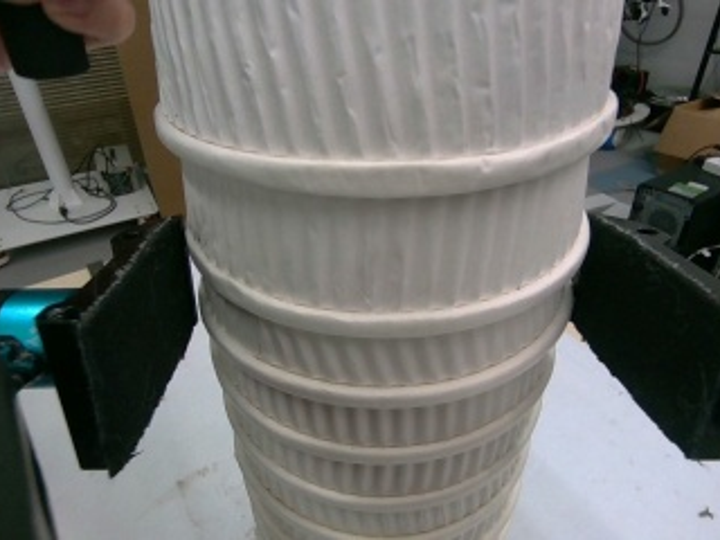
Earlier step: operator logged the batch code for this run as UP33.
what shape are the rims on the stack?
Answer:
round, rolled rings
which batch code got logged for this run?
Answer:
The logged batch code was UP33.
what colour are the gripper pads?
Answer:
black
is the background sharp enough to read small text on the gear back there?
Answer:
No, the background is too soft and grainy to read small text.
Tell me how far into the scene the nested cups seen at [385, 271] sits, measured from the camera. (Unit: mm)
Answer:
About 65 mm.
